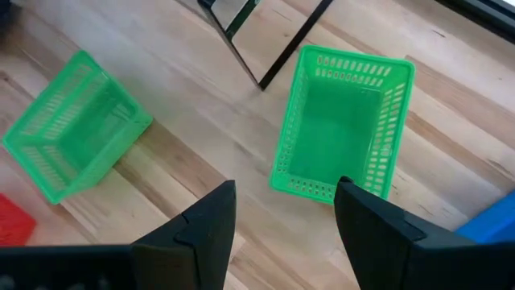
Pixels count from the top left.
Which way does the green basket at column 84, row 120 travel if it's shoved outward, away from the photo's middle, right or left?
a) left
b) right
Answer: a
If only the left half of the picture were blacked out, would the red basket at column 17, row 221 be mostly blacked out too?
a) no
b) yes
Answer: b
